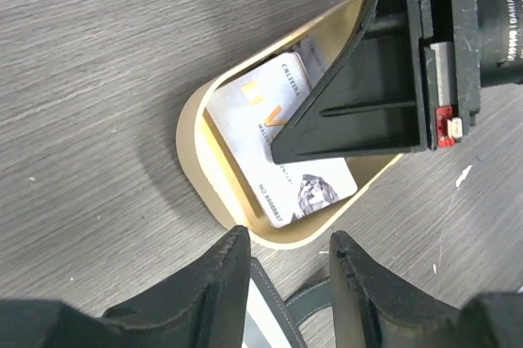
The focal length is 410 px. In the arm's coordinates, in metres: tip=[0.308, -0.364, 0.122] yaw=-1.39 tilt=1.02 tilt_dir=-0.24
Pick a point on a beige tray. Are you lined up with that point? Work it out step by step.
Beige tray: at (220, 191)
Where the gripper would land if it went straight down: (191, 221)
Gap right in the image ≈ 0.005 m
Gap up in the image ≈ 0.016 m
Image right, in the arm's axes = (cos(yaw), sin(yaw)) = (cos(-1.39), sin(-1.39)) = (0.180, -0.984)
Image up, in the arm's axes = (-sin(yaw), cos(yaw)) = (0.984, 0.180)
Move = gap right × image right + gap up × image up = 0.005 × (0.180, -0.984) + 0.016 × (0.984, 0.180) = (0.017, -0.002) m
Target = tip + move = (0.308, -0.364) + (0.017, -0.002) = (0.325, -0.366) m
Length of the move = √(0.017² + (-0.002)²) = 0.017 m
Lined up (within 0.02 m)? 0.017 < 0.02, so yes
